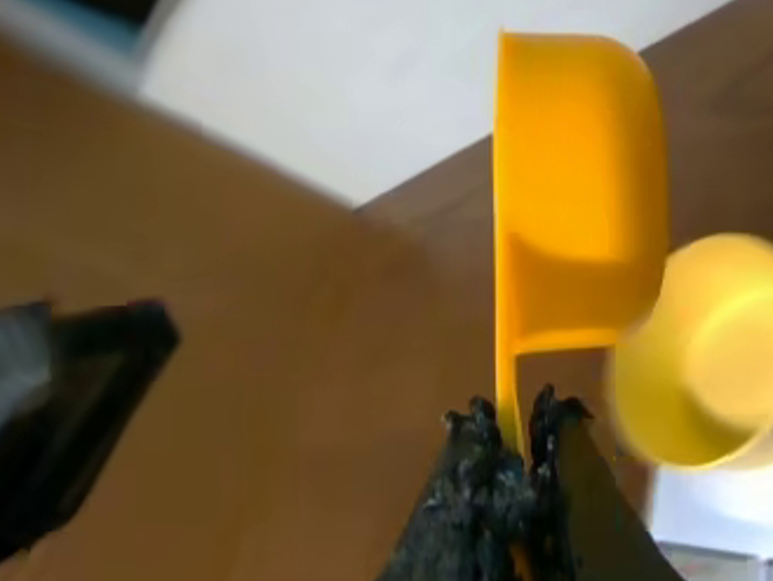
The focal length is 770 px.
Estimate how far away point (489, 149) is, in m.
0.870
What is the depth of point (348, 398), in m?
0.874
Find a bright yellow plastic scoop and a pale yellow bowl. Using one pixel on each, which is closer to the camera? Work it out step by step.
Bright yellow plastic scoop: at (579, 130), depth ≈ 12.6 cm
Pale yellow bowl: at (729, 368), depth ≈ 40.4 cm
Depths: 12.6 < 40.4
Closer: bright yellow plastic scoop
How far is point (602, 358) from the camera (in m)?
0.552
